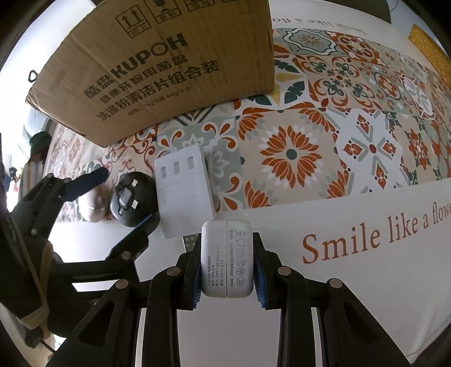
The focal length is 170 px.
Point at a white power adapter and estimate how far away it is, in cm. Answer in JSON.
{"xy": [226, 245], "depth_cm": 8.7}
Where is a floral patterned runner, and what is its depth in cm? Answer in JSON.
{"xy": [354, 117], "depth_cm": 13.3}
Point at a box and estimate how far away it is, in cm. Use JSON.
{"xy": [138, 64], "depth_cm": 9.2}
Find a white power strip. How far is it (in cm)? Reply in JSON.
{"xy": [183, 192], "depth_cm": 13.9}
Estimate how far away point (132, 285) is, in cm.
6.6
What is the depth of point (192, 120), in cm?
17.2
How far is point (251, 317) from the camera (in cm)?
12.3
